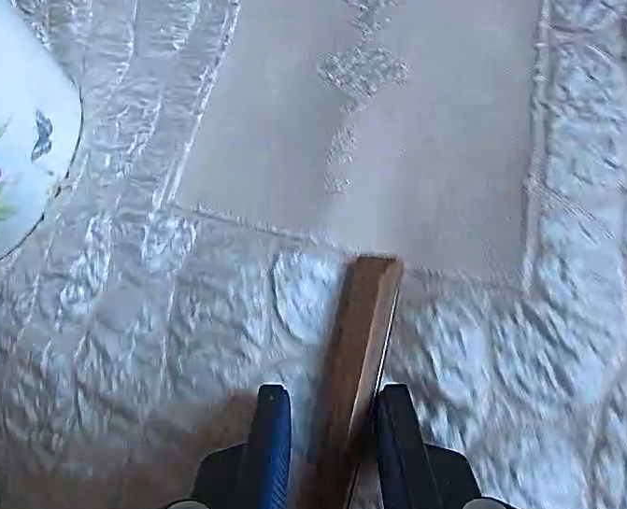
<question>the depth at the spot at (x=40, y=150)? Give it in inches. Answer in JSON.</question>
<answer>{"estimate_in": 6.9}</answer>
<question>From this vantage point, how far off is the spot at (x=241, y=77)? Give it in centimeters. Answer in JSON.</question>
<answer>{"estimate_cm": 16.6}</answer>
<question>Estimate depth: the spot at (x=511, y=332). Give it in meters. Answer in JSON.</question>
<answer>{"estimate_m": 0.115}</answer>
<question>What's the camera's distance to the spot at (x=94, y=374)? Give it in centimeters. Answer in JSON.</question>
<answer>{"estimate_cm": 15.0}</answer>
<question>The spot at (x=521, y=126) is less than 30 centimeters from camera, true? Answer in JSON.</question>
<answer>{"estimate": true}</answer>
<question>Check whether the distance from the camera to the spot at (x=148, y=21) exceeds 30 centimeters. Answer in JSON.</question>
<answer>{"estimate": false}</answer>
